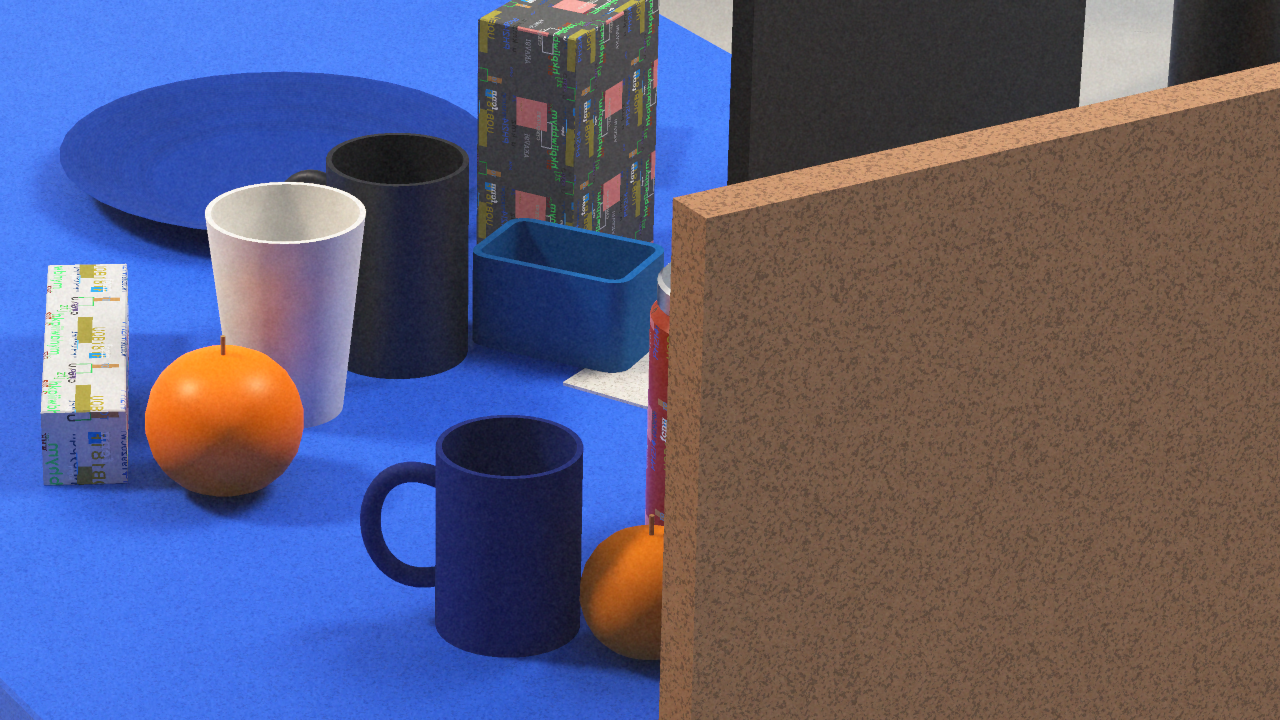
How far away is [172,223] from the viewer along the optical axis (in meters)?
2.53

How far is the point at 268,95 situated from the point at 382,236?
0.40m

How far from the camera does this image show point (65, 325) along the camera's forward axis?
2352 millimetres

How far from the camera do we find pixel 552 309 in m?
2.41

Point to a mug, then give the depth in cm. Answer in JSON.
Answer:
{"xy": [496, 534], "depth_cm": 208.7}

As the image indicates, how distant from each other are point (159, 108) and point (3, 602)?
62.3 cm

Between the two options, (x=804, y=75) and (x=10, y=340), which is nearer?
(x=804, y=75)

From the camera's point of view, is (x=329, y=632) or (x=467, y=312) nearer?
(x=329, y=632)

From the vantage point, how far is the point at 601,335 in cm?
240.1

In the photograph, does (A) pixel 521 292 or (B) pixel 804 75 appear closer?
(B) pixel 804 75

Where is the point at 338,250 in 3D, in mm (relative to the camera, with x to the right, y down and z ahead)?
(-157, -57, 2297)

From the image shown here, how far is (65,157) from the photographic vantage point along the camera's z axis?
2.62 m

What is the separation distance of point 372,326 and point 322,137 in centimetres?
34.5

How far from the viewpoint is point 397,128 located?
8.884 ft

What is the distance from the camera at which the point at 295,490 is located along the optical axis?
89.50 inches

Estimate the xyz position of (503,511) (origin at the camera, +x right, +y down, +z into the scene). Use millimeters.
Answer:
(-64, 71, 2082)

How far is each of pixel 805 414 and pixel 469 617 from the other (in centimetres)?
65.0

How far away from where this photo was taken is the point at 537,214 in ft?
8.12

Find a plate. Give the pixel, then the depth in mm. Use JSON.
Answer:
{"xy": [239, 136], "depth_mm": 2707}
